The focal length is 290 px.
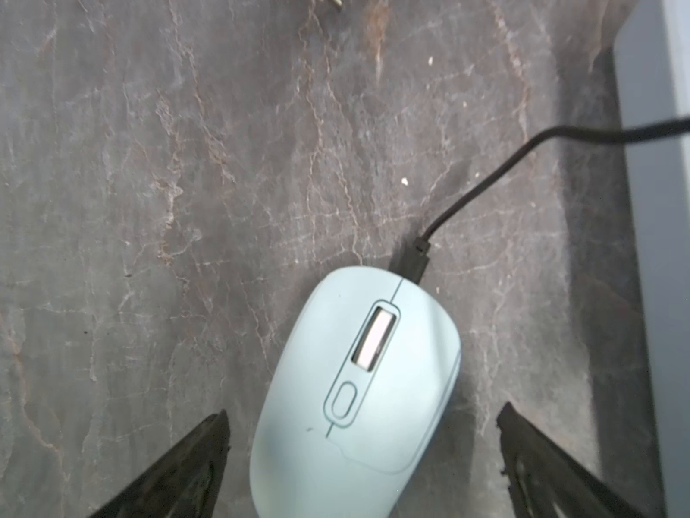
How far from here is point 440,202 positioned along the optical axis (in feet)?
0.377

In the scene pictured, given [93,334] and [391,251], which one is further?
[93,334]

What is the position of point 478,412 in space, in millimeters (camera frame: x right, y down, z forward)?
(51, 55, 108)

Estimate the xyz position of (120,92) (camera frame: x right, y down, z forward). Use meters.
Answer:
(-0.125, -0.088, 0.172)

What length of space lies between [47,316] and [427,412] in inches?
8.89

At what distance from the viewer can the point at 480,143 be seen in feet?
0.363

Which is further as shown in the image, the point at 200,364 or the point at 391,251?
the point at 200,364

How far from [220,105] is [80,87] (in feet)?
0.334

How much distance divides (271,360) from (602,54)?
0.567ft

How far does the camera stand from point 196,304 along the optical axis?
0.151m

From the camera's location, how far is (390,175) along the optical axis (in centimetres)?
12.2

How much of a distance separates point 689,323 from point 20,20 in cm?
36.3

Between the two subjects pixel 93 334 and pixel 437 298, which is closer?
pixel 437 298

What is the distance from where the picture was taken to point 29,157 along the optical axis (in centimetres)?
19.5

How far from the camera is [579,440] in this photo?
0.319ft

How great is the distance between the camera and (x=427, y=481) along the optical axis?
11.4cm

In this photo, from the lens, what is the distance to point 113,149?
0.172m

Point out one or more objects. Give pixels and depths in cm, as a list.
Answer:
- mouse [356,376]: 9.2 cm
